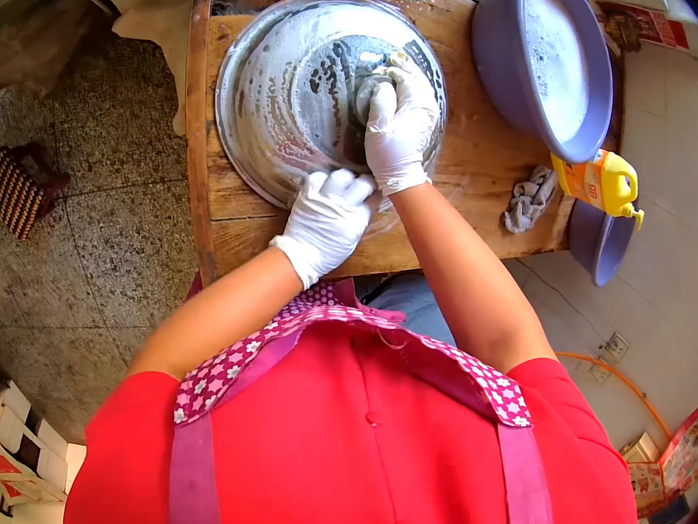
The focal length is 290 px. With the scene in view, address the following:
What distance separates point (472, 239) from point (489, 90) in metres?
0.314

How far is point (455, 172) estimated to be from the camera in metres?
0.461

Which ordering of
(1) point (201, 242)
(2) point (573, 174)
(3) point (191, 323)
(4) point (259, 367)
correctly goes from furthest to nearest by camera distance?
(2) point (573, 174) → (1) point (201, 242) → (3) point (191, 323) → (4) point (259, 367)

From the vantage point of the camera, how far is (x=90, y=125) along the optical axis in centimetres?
67.2

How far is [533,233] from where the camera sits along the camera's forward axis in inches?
24.32

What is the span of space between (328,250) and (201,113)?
232 mm

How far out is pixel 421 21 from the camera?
324 mm

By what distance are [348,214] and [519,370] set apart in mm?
218

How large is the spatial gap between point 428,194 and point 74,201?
1.277 meters

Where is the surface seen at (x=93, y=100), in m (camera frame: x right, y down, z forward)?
(-0.913, -0.603, 0.636)

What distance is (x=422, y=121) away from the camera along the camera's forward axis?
0.266 m

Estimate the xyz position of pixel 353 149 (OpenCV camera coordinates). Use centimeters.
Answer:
(0.7, -12.8, 31.7)

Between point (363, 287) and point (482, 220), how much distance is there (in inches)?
15.15

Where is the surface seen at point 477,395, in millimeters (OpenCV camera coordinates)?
(74, 75, 142)

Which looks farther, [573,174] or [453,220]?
[573,174]

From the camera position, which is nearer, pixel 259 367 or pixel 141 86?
pixel 259 367

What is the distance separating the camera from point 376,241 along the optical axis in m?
0.468

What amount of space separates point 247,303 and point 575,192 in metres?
0.721

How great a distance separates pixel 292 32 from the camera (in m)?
0.238

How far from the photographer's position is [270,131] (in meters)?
0.282

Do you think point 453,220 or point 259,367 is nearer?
point 259,367

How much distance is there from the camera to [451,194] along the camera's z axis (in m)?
0.473

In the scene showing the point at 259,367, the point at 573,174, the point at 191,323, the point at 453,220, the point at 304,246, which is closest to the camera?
the point at 259,367
